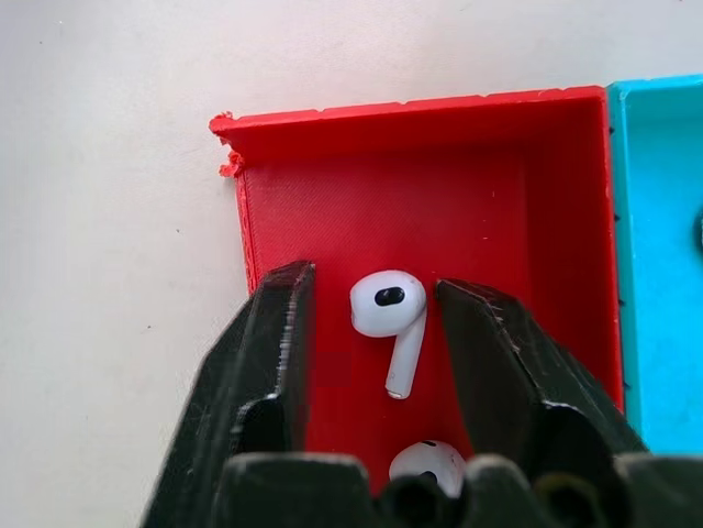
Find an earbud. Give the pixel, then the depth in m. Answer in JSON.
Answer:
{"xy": [388, 312], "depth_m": 0.093}

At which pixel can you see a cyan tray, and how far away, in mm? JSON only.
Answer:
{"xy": [659, 220], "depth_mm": 103}

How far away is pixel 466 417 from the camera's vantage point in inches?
3.50

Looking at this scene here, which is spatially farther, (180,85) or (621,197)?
(180,85)

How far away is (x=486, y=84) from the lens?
104 mm

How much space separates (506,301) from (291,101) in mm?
67

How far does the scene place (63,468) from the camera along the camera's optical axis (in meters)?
0.108

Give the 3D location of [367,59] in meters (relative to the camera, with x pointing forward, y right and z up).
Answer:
(0.104, 0.006, 0.049)

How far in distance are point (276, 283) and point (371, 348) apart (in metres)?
0.030

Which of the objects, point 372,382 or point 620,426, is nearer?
point 620,426

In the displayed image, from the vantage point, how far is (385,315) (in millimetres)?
93

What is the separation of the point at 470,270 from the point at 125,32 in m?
0.101

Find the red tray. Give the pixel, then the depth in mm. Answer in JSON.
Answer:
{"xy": [439, 166], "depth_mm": 104}

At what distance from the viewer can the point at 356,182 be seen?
0.104m

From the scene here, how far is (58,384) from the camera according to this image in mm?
107

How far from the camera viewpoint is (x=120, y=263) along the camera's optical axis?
0.106 metres

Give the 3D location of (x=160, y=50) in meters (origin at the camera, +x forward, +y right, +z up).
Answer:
(0.103, -0.044, 0.052)

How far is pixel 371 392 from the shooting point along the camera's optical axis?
105 millimetres

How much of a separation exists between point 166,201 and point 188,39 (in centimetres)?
3.9
